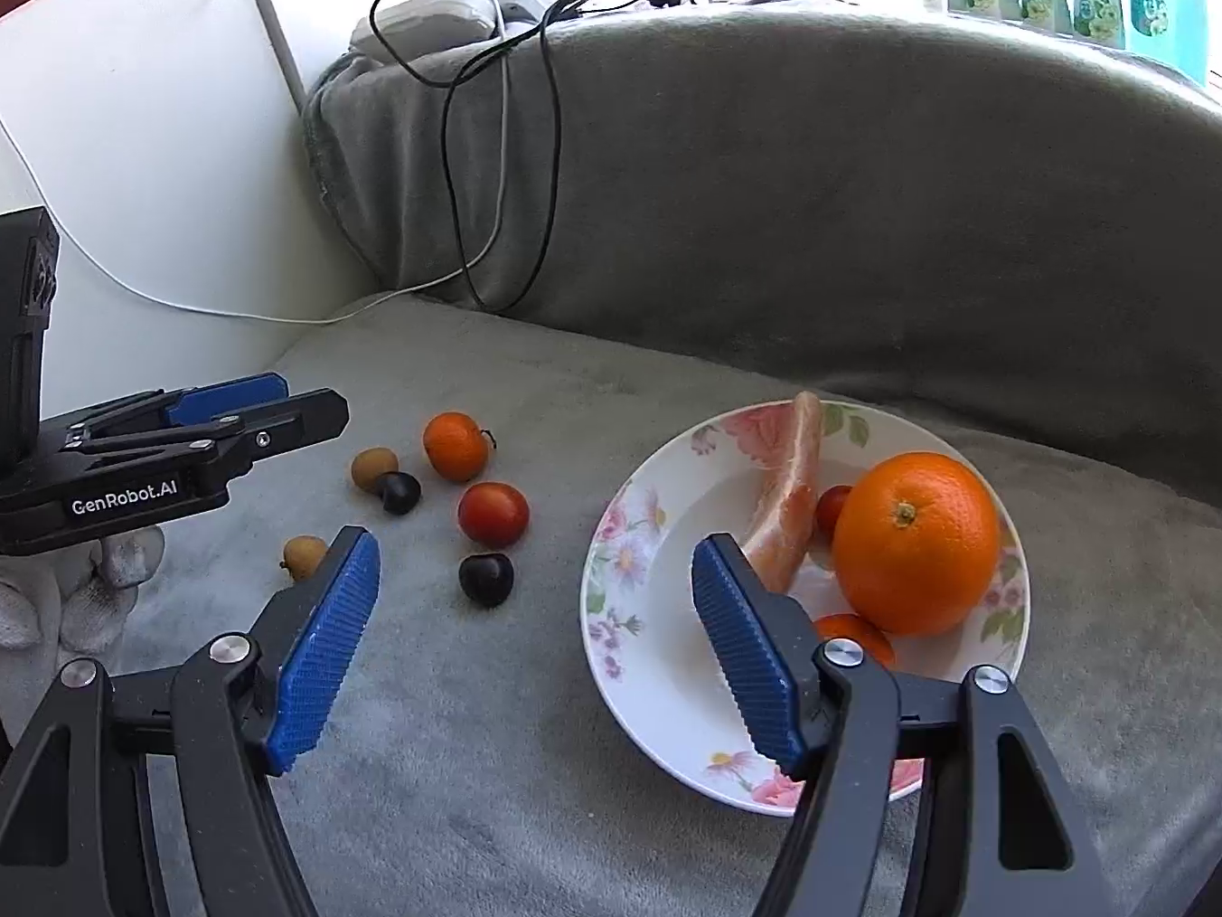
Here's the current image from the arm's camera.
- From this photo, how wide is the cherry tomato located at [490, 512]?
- I'd put it at 3.3 centimetres.
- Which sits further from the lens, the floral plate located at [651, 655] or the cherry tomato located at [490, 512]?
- The cherry tomato, I'd say.
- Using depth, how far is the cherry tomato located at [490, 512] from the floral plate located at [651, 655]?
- Around 10.2 centimetres, point to point.
